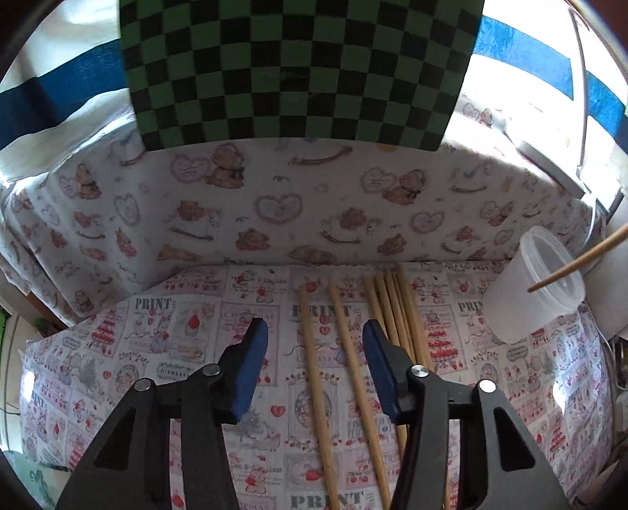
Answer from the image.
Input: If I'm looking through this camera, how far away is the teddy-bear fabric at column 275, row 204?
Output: 6.8 inches
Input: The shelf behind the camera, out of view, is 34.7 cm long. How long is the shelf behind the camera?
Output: 34.7 cm
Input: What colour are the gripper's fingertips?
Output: Dark blue
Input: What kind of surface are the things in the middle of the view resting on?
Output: They are on a surface covered with a pale cloth printed with small red and grey pictures.
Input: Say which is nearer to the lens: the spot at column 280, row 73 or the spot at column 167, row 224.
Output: the spot at column 280, row 73
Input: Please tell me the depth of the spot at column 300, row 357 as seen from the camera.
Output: 7.2 inches
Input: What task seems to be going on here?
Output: Putting wooden sticks into a cup
